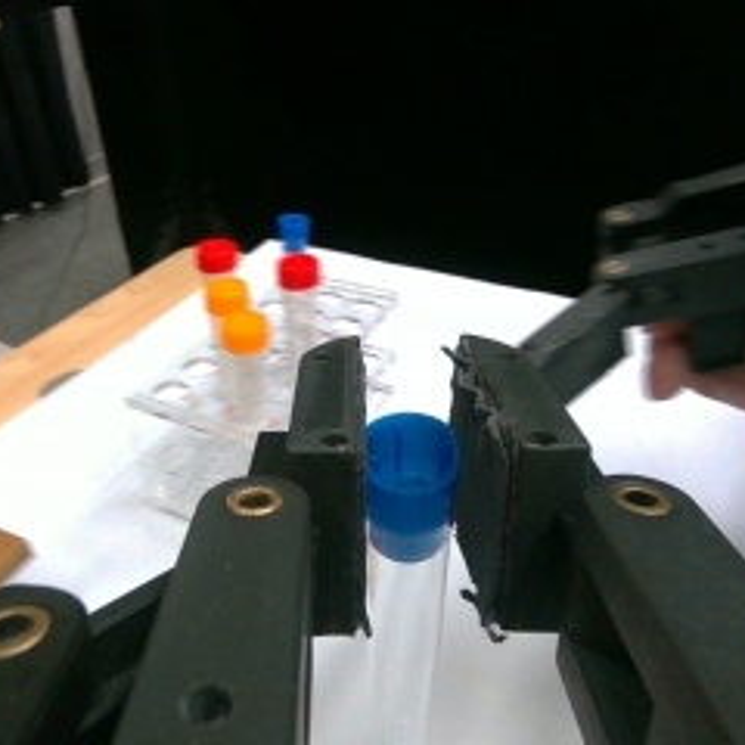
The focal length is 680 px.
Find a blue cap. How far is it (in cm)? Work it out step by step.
Location: (411, 439)
Opposite edges: (412, 414), (412, 560)
Apparent span = 560 - 414 = 146 px
Physical span ~ 2.1 cm
Distance from the camera = focal length * physical span / apparent span = 680 * 2.1 / 146 = 9.8 cm
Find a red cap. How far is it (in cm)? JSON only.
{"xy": [302, 271], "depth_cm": 31.5}
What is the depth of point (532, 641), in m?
0.293
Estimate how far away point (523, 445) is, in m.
0.072
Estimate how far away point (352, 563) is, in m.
0.079
